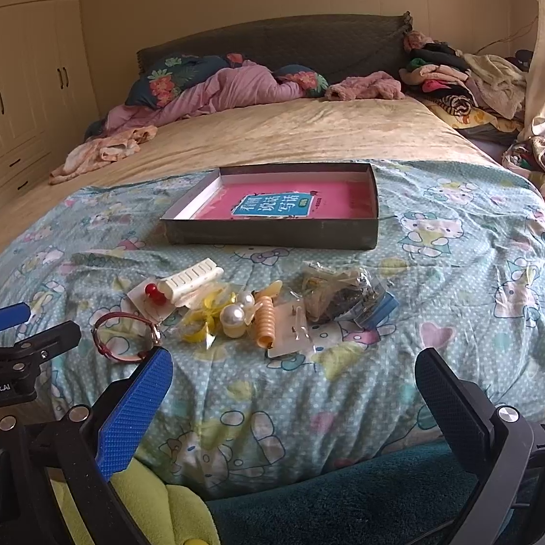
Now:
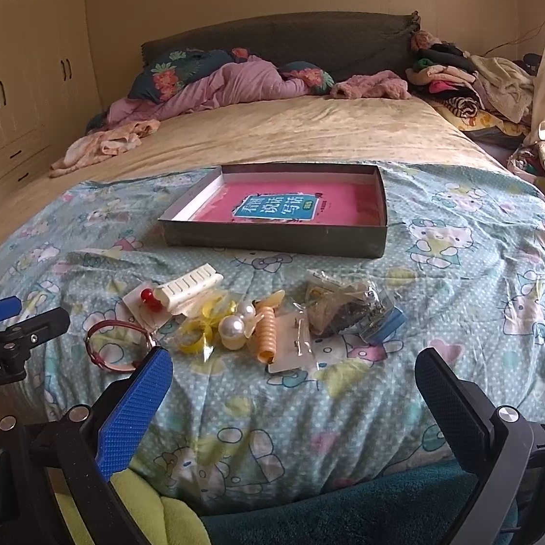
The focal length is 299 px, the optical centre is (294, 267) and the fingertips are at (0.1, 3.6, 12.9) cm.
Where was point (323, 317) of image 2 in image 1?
[319, 304]
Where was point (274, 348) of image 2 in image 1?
[273, 333]
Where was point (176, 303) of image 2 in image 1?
[179, 295]
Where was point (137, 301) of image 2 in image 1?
[141, 295]
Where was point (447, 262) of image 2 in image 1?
[438, 251]
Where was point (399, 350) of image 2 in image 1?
[392, 333]
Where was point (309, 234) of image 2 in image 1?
[305, 229]
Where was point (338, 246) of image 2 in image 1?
[333, 240]
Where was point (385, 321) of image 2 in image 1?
[377, 306]
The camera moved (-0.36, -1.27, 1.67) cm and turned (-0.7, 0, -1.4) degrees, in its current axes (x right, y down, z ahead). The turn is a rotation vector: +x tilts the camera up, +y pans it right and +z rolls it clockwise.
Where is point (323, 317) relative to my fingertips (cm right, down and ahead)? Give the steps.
Match in image 1: (319, 304)
Lens distortion: small
Without the rotation = (319, 304) rotated by (0.7, 0, 1.4) degrees = (318, 301)
Parallax in y = 301 - 317 = -16 px
Pixels from centre = 301 - 267 = 34 px
Depth = (focal length · move down - pixels from centre · move ahead) / parallax = (299 · (-1.27) - 34 · 1.67) / (-16) = (-379.73 - 56.78) / (-16) = -436.51 / (-16) = 27.3 cm
Right of the camera ≈ 2.8 cm
Down from the camera ≈ 4.6 cm
Offset = (right, down, depth) - fingertips = (2.8, 4.6, 27.3) - (0.1, 3.6, 12.9) = (2.7, 1.0, 14.4) cm
Would the fingertips close on that exact spot? no
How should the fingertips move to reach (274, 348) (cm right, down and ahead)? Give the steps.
Match in image 1: (273, 333)
Lens distortion: small
Without the rotation = (273, 333) rotated by (0.7, 0, 1.4) degrees = (271, 329)
Parallax in y = 329 - 348 = -19 px
Pixels from centre = 329 - 267 = 62 px
Depth = (focal length · move down - pixels from centre · move ahead) / parallax = (299 · (-1.27) - 62 · 1.67) / (-19) = (-379.73 - 103.54) / (-19) = -483.27 / (-19) = 25.4 cm
Right of the camera = (x - centre x) · depth / focal length = (274 - 294) · 25.4 / 299 = -1.7 cm
Down from the camera = (y - centre y) · depth / focal length = (348 - 267) · 25.4 / 299 = 6.9 cm
Offset = (right, down, depth) - fingertips = (-1.7, 6.9, 25.4) - (0.1, 3.6, 12.9) = (-1.8, 3.3, 12.5) cm
Would the fingertips close on that exact spot? no
